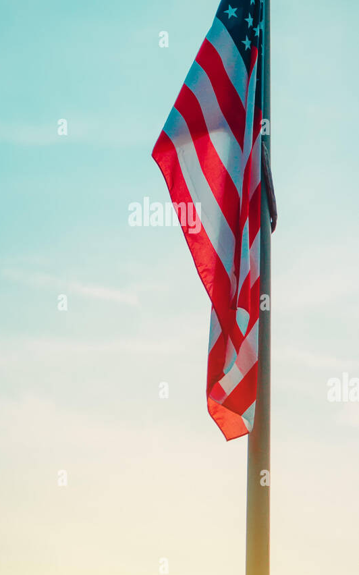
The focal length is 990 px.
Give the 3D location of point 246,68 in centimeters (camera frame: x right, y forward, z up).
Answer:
(67, 973, 217)

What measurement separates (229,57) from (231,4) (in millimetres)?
614

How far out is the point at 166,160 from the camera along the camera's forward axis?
9.29 meters

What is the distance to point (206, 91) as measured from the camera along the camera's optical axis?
955 cm

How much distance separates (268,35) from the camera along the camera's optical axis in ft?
33.1

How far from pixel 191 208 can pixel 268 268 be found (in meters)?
0.92

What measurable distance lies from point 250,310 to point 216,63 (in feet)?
8.36

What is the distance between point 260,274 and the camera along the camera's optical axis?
9.26 metres

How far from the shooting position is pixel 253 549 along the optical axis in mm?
8231

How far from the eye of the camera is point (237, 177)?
363 inches

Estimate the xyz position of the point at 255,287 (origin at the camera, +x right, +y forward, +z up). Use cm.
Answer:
(69, 904, 0)

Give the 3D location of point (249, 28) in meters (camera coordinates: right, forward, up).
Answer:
(0.70, 9.87, 2.62)

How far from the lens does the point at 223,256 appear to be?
9.03m

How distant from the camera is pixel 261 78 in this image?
32.3ft

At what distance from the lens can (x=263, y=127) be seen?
9738 millimetres

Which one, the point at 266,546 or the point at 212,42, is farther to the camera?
the point at 212,42

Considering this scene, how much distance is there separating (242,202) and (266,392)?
5.82 ft

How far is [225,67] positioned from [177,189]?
4.56 ft

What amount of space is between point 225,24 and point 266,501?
15.3 ft
